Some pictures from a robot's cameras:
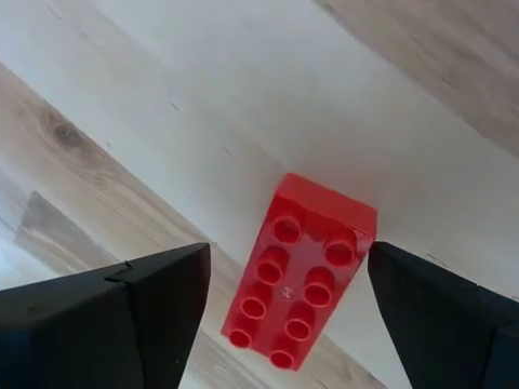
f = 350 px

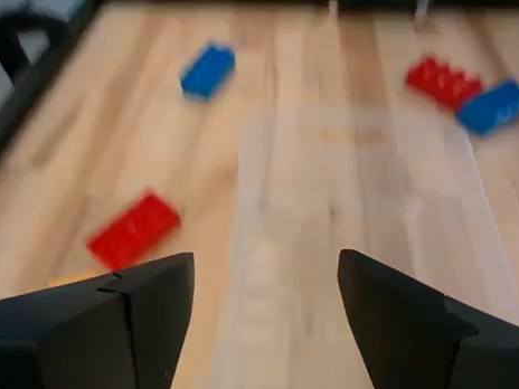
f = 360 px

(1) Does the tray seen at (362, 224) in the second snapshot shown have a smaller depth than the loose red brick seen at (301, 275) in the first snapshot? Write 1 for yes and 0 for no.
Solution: 0
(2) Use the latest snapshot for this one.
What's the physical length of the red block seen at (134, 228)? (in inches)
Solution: 2.5 in.
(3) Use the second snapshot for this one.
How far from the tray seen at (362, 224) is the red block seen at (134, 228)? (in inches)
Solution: 6.8 in.
